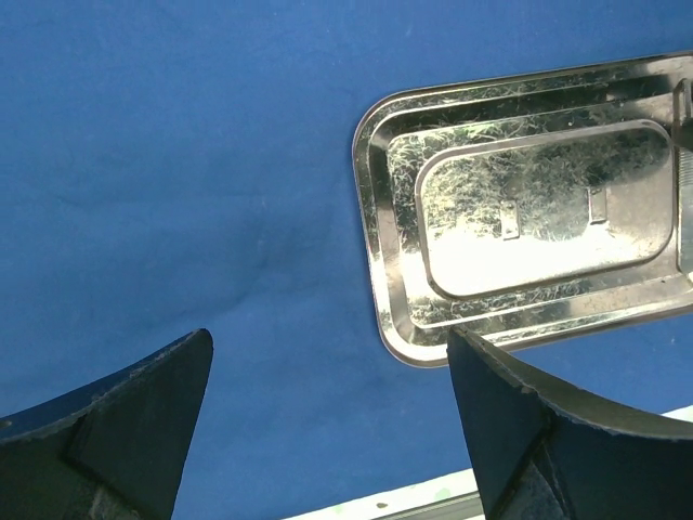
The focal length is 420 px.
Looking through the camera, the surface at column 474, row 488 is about 30.3 centimeters away.
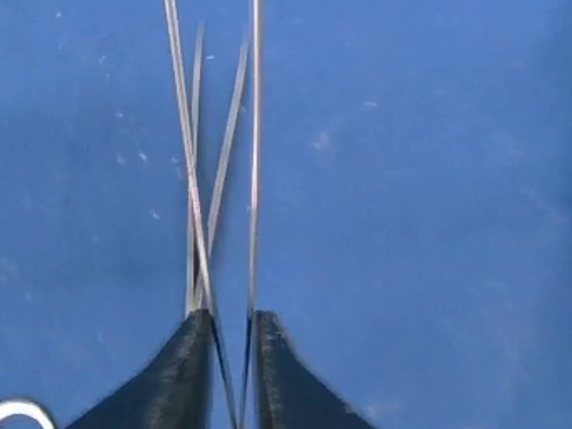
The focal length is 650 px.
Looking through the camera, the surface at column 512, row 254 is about 23.0 centimeters away.
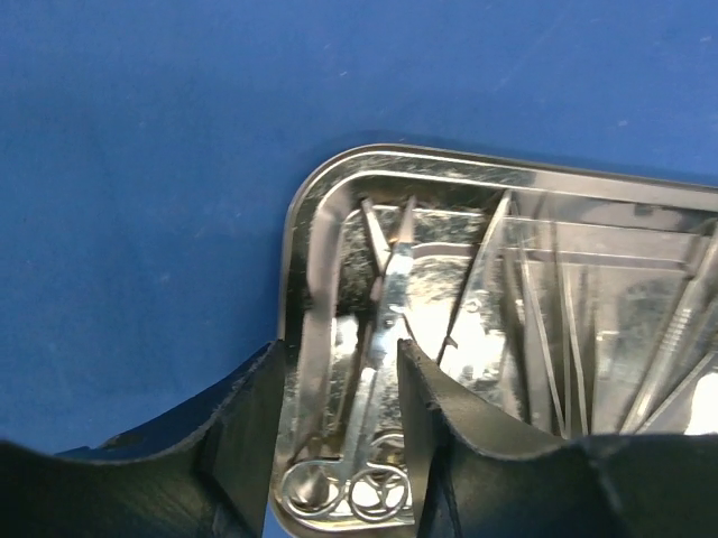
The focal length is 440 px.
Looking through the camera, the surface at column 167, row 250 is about 15.1 centimeters away.
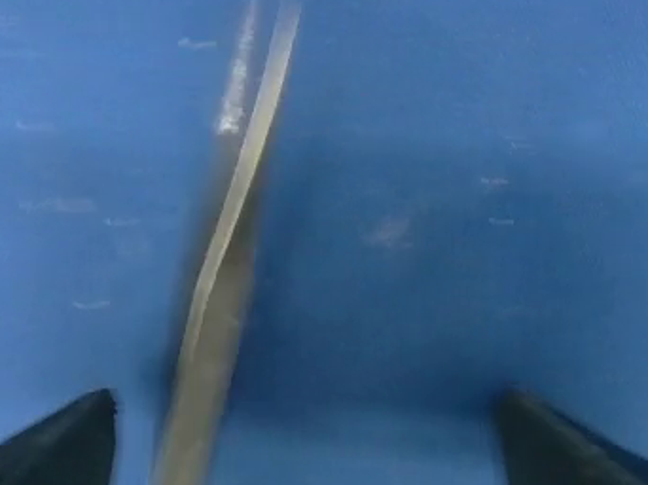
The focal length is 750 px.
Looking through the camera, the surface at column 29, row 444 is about 10.9 centimeters away.
